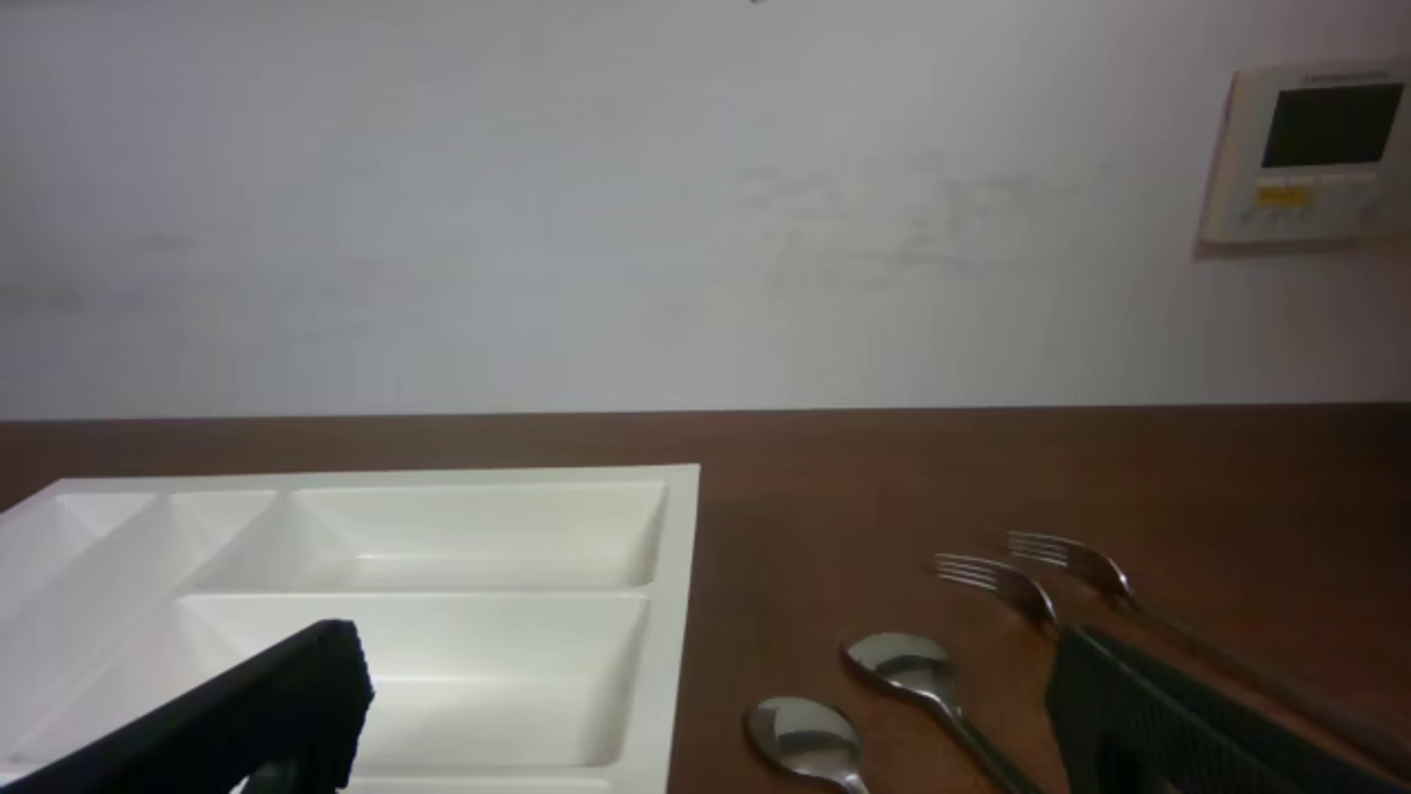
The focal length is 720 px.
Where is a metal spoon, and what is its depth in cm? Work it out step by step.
Pixel: (805, 737)
Endpoints: (747, 717), (861, 757)
Span in the image = √((861 − 747)² + (757 − 717)²) = 121 px
Physical span ≈ 5.2 cm
Distance from the camera = focal length × physical span / span in the image = 720 × 5.2 / 121 = 30.9 cm
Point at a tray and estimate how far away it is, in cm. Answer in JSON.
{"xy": [532, 647], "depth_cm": 35.0}
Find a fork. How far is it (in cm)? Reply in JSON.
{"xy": [1050, 550], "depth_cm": 43.0}
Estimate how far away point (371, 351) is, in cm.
65.2
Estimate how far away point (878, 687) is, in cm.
34.1
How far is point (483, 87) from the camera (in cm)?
55.7
